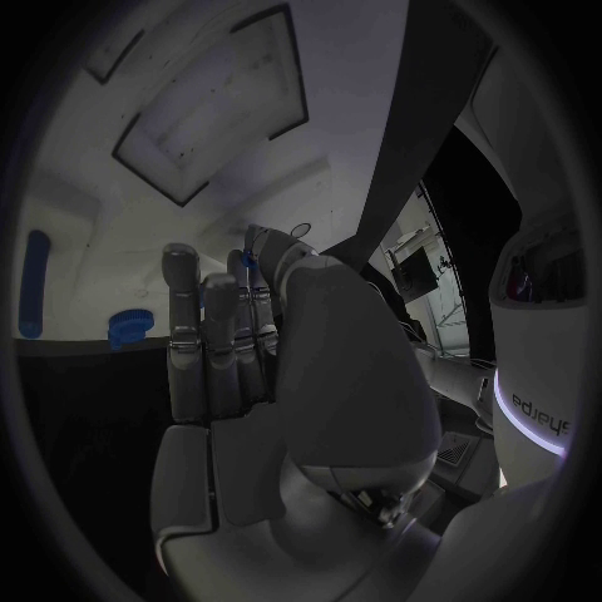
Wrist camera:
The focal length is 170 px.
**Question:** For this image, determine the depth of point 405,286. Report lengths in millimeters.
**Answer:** ~1506 millimeters

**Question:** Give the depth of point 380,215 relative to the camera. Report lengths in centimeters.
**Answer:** ~22.3 centimeters

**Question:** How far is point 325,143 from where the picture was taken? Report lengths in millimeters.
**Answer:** ~88 millimeters

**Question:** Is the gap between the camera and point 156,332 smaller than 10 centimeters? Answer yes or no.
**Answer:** no

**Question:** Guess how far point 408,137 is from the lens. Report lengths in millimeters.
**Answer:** ~97 millimeters

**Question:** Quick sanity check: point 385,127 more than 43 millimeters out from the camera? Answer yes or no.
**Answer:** yes

